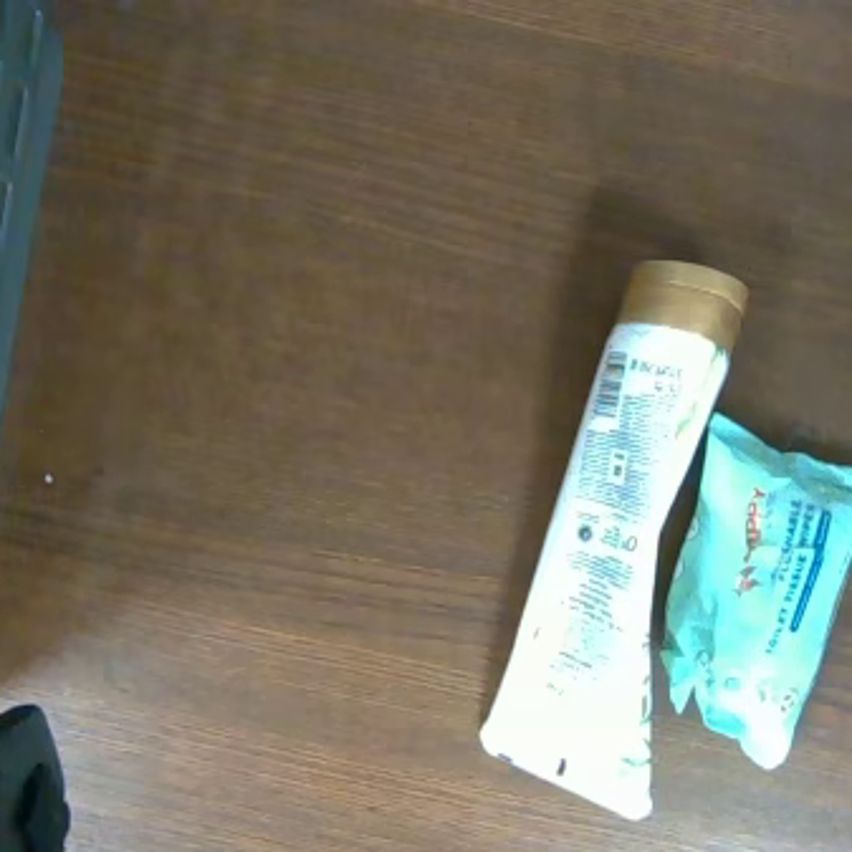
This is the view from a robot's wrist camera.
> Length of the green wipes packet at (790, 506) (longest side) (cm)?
About 11.5cm.
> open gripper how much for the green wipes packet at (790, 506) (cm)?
About 6.3cm.
